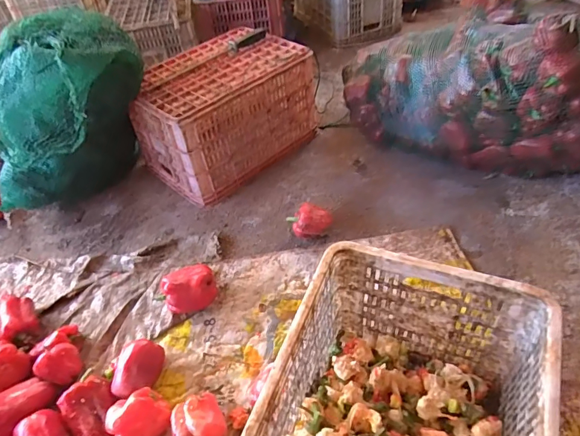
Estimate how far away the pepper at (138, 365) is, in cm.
88.1
